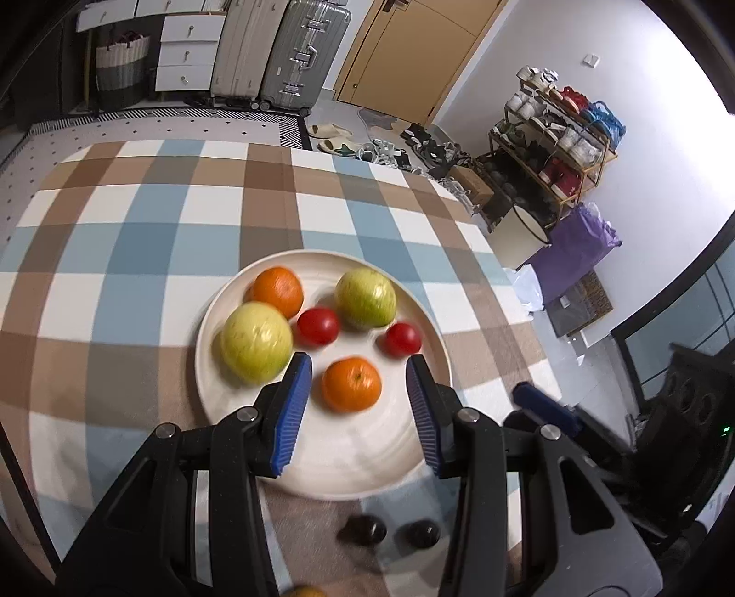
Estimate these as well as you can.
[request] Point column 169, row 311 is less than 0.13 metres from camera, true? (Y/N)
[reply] N
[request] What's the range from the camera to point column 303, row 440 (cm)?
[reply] 17.1 centimetres
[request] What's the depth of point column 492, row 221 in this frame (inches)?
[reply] 57.1 inches
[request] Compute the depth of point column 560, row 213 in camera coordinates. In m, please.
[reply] 1.122 metres
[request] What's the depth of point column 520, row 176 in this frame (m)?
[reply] 1.356 metres
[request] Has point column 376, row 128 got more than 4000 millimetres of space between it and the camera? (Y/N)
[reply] N
